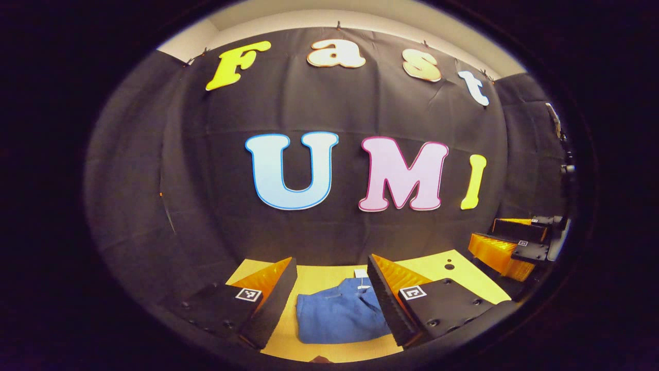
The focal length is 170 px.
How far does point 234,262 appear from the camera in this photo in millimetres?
699

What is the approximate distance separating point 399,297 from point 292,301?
56.0cm

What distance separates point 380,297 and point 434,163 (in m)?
0.648

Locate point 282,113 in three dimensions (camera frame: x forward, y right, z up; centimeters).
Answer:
(49.6, -16.5, 30.4)

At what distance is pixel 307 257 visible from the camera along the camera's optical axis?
697 millimetres

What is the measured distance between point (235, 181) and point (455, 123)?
3.141ft

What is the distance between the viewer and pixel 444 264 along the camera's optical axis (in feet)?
1.848

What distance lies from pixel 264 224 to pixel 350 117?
57.3 cm

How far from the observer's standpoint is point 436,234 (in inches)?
26.98

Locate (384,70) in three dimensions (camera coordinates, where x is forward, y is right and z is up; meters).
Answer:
(0.444, 0.207, 0.525)

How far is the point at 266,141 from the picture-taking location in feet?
1.718

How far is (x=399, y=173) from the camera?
575 millimetres

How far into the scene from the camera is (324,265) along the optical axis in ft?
2.334

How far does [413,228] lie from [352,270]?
0.352 m

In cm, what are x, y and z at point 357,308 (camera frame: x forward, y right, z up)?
(38.8, 8.6, -41.9)

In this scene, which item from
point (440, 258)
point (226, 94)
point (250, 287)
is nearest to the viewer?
point (250, 287)

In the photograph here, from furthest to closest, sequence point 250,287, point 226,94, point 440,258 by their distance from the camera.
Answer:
point 440,258, point 226,94, point 250,287

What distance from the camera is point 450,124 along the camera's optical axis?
0.510 meters

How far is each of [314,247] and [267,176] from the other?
15.40 inches

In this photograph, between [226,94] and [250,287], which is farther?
[226,94]

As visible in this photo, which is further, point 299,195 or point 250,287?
point 299,195

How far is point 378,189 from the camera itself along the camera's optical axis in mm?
593
